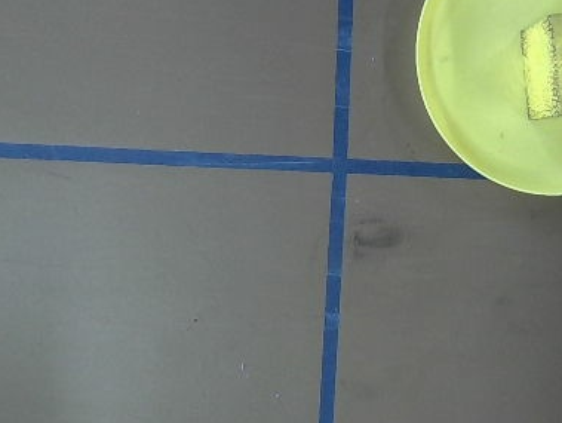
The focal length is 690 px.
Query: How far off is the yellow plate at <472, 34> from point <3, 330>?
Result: Straight line: 37 cm.
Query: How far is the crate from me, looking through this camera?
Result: This photo doesn't show any crate.
